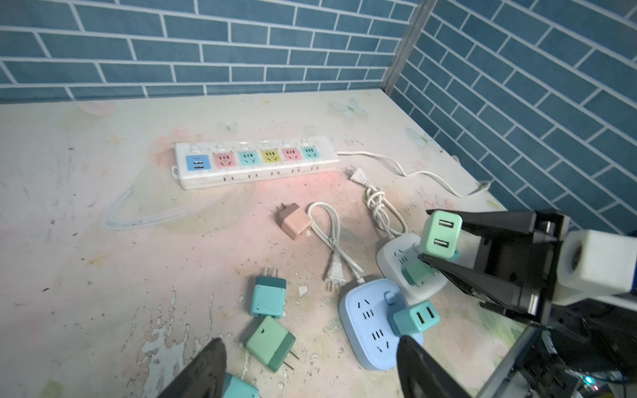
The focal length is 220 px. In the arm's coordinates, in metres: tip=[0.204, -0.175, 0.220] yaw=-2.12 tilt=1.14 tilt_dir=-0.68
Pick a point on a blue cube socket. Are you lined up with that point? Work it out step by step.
Blue cube socket: at (268, 296)
Going straight down, the gripper lands at: (261, 375)
Offset right in the picture ≈ -0.004 m
Offset up in the picture ≈ 0.075 m
Picture right, in the arm's axes = (cos(yaw), sin(yaw)) = (cos(-2.12), sin(-2.12)) = (-0.522, -0.853)
Picture up, in the arm's axes = (-sin(yaw), cos(yaw)) = (0.853, -0.522)
Move = offset right × picture right + offset up × picture up = -0.004 × (-0.522, -0.853) + 0.075 × (0.853, -0.522) = (0.066, -0.036) m
New position = tip + move = (0.204, -0.175) + (0.066, -0.036) = (0.270, -0.211) m
Length of the move = √(0.066² + (-0.036)²) = 0.075 m
Lined up (within 0.02 m)? 0.075 ≥ 0.02, so no
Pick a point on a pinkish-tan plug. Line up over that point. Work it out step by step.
Pinkish-tan plug: at (293, 220)
Going straight down, the gripper lands at: (261, 375)
Offset right in the picture ≈ 0.021 m
Offset up in the picture ≈ 0.188 m
Picture right, in the arm's axes = (cos(yaw), sin(yaw)) = (cos(-2.12), sin(-2.12)) = (-0.522, -0.853)
Picture up, in the arm's axes = (-sin(yaw), cos(yaw)) = (0.853, -0.522)
Move = offset right × picture right + offset up × picture up = 0.021 × (-0.522, -0.853) + 0.188 × (0.853, -0.522) = (0.149, -0.116) m
New position = tip + move = (0.204, -0.175) + (0.149, -0.116) = (0.353, -0.291) m
Length of the move = √(0.149² + (-0.116)²) = 0.189 m
Already lined up (within 0.02 m)? 0.189 ≥ 0.02, so no
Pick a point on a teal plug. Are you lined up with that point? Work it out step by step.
Teal plug: at (419, 317)
Going straight down, the gripper lands at: (261, 375)
Offset right in the picture ≈ 0.174 m
Offset up in the picture ≈ 0.051 m
Picture right, in the arm's axes = (cos(yaw), sin(yaw)) = (cos(-2.12), sin(-2.12)) = (-0.522, -0.853)
Picture up, in the arm's axes = (-sin(yaw), cos(yaw)) = (0.853, -0.522)
Move = offset right × picture right + offset up × picture up = 0.174 × (-0.522, -0.853) + 0.051 × (0.853, -0.522) = (-0.047, -0.175) m
New position = tip + move = (0.204, -0.175) + (-0.047, -0.175) = (0.157, -0.350) m
Length of the move = √((-0.047)² + (-0.175)²) = 0.181 m
Lined up (within 0.02 m)? 0.181 ≥ 0.02, so no
